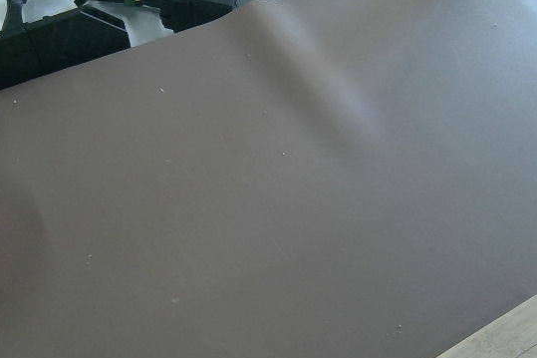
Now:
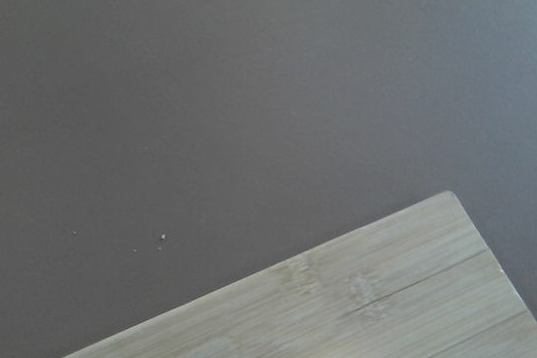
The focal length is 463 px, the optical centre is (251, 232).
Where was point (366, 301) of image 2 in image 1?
[518, 353]
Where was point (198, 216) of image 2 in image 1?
[417, 313]
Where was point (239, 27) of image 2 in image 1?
[409, 201]
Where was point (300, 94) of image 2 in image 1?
[451, 240]
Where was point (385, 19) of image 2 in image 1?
[485, 193]
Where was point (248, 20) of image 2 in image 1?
[412, 197]
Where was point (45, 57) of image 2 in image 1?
[307, 225]
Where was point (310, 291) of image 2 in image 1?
[491, 350]
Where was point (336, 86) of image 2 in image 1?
[469, 234]
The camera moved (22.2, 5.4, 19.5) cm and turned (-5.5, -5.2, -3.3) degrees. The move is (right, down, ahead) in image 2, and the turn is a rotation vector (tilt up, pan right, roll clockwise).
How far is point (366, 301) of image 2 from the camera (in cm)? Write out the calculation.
Same point in image 1: (518, 353)
Lens distortion: small
With the camera's turn undone = (518, 353) rotated by (5.5, 5.2, 3.3) degrees = (564, 329)
Shift in x = 564 - 366 = 198 px
Pixels from centre = 564 - 251 = 313 px
Depth = (focal length * move right - pixels from centre * move ahead) / shift = (463 * 22.2 - 313 * 19.5) / 198 = (10278.6 - 6103.5) / 198 = 4175.1 / 198 = 21.1 cm
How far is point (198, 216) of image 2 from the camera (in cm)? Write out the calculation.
Same point in image 1: (417, 313)
Lens distortion: small
With the camera's turn undone = (417, 313) rotated by (5.5, 5.2, 3.3) degrees = (460, 281)
Shift in x = 460 - 198 = 262 px
Pixels from centre = 460 - 251 = 209 px
Depth = (focal length * move right - pixels from centre * move ahead) / shift = (463 * 22.2 - 209 * 19.5) / 262 = (10278.6 - 4075.5) / 262 = 6203.1 / 262 = 23.7 cm
